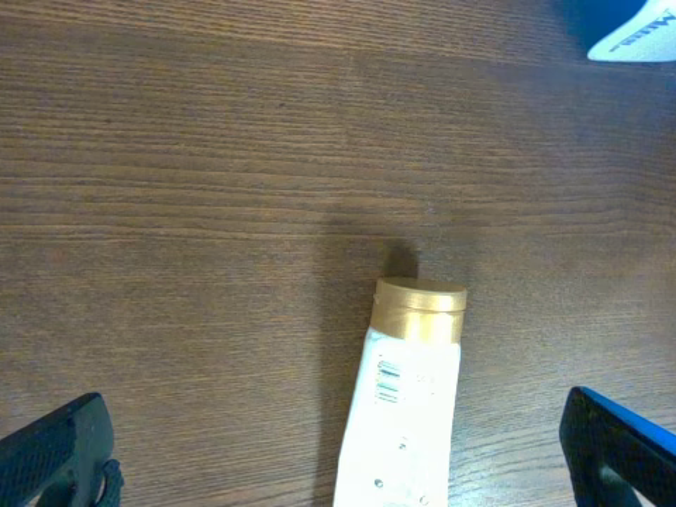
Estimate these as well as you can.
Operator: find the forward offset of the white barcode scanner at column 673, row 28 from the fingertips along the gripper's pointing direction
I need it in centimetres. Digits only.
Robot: 21.5
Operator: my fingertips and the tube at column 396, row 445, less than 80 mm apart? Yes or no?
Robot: No
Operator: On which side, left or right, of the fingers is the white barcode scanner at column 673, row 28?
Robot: right
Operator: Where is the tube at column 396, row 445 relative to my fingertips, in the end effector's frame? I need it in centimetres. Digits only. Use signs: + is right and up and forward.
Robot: [3.0, -12.2, 9.9]
